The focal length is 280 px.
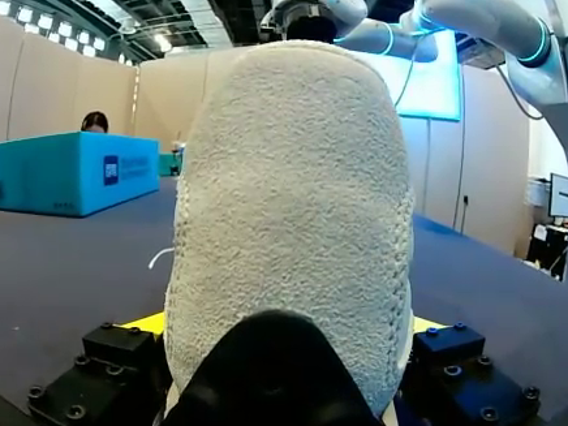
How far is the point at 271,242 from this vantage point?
0.053m

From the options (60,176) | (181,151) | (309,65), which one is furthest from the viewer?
(181,151)

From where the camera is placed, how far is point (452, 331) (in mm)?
73

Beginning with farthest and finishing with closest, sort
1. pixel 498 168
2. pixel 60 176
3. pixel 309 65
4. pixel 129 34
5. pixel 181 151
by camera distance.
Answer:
pixel 129 34, pixel 498 168, pixel 181 151, pixel 60 176, pixel 309 65

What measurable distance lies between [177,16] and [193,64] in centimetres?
386.3

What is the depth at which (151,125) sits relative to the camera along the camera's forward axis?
237.8cm

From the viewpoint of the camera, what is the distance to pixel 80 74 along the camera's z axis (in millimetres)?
1714

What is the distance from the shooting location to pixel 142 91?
233.4cm

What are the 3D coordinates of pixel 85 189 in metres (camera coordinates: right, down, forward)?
(-0.329, -0.037, 0.369)

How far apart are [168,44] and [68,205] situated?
6.582 metres

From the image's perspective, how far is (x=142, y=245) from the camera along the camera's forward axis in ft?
0.921

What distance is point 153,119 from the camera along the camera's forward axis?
7.766 ft

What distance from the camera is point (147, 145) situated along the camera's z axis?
616 millimetres

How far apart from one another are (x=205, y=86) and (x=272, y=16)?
2.151 m

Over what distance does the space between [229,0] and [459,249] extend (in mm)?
5945

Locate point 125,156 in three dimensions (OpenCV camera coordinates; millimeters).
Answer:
(-336, -117, 508)

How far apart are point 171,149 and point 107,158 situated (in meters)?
2.138

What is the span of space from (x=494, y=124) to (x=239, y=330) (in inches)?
112.75

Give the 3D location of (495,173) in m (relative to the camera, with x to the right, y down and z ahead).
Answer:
(1.991, -0.356, 2.014)

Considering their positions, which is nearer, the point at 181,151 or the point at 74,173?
the point at 74,173

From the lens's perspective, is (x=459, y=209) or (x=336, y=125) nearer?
(x=336, y=125)

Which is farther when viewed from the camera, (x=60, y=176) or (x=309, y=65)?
(x=60, y=176)

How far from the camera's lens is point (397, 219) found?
5.6cm
